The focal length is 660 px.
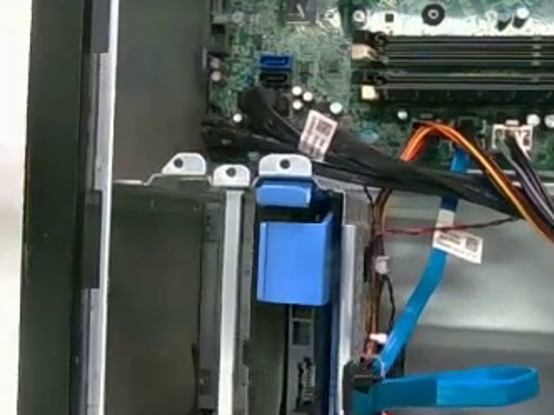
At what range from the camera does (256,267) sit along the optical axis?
8.62 inches

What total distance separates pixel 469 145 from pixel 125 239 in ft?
0.512

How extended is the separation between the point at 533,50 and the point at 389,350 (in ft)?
0.552

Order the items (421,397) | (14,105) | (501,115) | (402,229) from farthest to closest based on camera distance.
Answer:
(14,105)
(501,115)
(402,229)
(421,397)

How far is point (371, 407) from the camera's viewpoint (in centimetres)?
17.1

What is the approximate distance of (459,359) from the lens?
0.354 meters

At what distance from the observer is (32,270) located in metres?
0.217

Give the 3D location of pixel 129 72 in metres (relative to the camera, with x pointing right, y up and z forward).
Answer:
(-0.057, 0.053, 0.266)

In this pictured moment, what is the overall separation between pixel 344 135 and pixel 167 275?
113 millimetres

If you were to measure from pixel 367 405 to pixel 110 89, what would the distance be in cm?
12.9

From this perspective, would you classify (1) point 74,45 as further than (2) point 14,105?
No

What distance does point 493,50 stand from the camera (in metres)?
0.332

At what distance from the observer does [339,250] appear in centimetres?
22.4

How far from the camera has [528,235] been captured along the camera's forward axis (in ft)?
1.142

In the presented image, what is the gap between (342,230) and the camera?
8.78 inches

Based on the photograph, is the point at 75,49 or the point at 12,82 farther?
the point at 12,82

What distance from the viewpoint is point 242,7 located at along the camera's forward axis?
1.218 ft

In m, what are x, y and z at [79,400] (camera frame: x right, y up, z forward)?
(-0.064, -0.063, 0.217)

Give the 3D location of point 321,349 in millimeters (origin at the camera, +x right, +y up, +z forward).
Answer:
(15, -48, 220)

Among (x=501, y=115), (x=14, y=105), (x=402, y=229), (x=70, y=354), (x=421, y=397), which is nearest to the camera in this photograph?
(x=421, y=397)

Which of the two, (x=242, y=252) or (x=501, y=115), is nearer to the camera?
(x=242, y=252)

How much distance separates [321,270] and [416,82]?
16.2 cm

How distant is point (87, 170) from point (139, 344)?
0.334 ft
